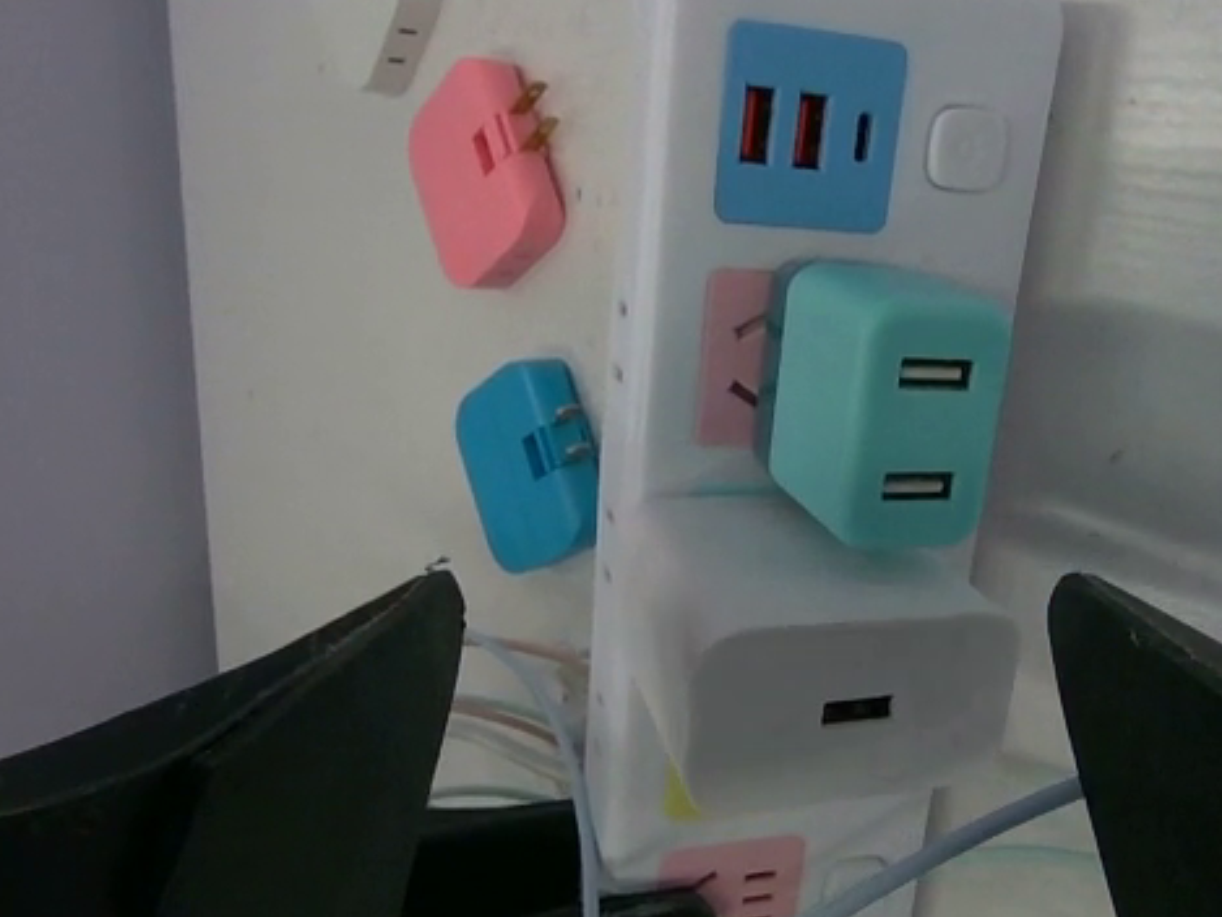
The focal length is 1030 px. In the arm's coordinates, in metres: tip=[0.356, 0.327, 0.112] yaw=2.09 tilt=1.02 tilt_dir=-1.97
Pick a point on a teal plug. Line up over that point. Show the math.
Teal plug: pixel (884, 381)
Spot straight below the gripper: (758, 599)
Offset right in the image ≈ 0.011 m
Offset up in the image ≈ 0.032 m
Image right, in the arm's axes = (cos(yaw), sin(yaw)) = (cos(2.09), sin(2.09)) = (-0.496, 0.868)
Image up, in the arm's axes = (-sin(yaw), cos(yaw)) = (-0.868, -0.496)
Move = offset right × image right + offset up × image up = 0.011 × (-0.496, 0.868) + 0.032 × (-0.868, -0.496) = (-0.033, -0.006) m
Goal = tip + move = (0.356, 0.327) + (-0.033, -0.006) = (0.323, 0.321) m
Length of the move = √((-0.033)² + (-0.006)²) = 0.034 m
Lined up already (within 0.02 m)? 0.034 ≥ 0.02, so no
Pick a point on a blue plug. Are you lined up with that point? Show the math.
Blue plug: pixel (525, 433)
Spot straight below the gripper: (758, 599)
Offset right in the image ≈ -0.182 m
Offset up in the image ≈ 0.007 m
Image right, in the arm's axes = (cos(yaw), sin(yaw)) = (cos(2.09), sin(2.09)) = (-0.496, 0.868)
Image up, in the arm's axes = (-sin(yaw), cos(yaw)) = (-0.868, -0.496)
Move = offset right × image right + offset up × image up = -0.182 × (-0.496, 0.868) + 0.007 × (-0.868, -0.496) = (0.084, -0.161) m
Goal = tip + move = (0.356, 0.327) + (0.084, -0.161) = (0.440, 0.166) m
Length of the move = √(0.084² + (-0.161)²) = 0.182 m
Lined up (within 0.02 m)? 0.182 ≥ 0.02, so no
